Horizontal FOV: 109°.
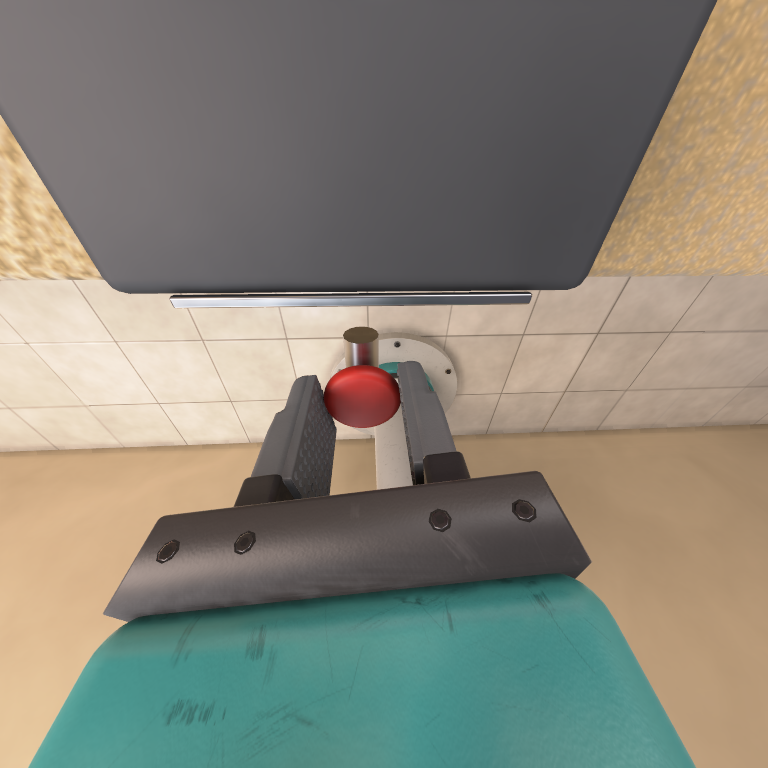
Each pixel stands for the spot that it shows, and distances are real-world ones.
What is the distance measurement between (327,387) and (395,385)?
30 millimetres

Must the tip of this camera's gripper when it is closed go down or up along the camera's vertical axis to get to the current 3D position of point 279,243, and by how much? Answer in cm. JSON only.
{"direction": "up", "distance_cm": 4.8}

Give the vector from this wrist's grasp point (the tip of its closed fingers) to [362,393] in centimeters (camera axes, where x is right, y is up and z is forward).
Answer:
(0.0, 0.3, -1.2)

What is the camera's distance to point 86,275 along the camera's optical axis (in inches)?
5.39

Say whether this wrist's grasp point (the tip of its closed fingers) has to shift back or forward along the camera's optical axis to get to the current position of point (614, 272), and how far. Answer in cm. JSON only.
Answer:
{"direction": "forward", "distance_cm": 2.0}

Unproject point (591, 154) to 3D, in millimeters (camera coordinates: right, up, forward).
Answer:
(54, 59, 70)

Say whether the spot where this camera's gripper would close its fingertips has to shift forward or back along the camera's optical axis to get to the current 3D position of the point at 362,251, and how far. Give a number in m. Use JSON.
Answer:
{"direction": "back", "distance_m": 0.050}

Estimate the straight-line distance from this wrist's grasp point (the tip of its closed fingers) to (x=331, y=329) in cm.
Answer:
89.5

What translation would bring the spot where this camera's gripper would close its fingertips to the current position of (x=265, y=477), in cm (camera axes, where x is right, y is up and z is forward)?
(-2.5, -2.0, -5.2)

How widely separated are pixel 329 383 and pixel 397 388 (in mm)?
30

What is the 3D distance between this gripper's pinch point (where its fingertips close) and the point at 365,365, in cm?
2.1

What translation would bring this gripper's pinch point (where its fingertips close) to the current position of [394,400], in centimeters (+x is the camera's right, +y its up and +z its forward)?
(1.4, 0.0, -0.8)

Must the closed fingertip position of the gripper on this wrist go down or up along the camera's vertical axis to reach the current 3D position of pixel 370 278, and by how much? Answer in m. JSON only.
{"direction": "up", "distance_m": 0.041}

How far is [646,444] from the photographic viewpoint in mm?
1365

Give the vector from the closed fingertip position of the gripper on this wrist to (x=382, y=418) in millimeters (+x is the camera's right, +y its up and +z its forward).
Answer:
(9, -9, -1)

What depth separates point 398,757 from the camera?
35 mm

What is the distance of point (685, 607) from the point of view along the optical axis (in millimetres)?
857

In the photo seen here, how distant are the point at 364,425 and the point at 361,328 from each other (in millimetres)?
47

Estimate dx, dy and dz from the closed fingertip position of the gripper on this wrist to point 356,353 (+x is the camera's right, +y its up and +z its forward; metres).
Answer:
(-0.002, 0.021, -0.013)

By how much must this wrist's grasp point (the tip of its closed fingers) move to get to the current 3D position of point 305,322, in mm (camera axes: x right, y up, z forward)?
(-270, 226, 829)
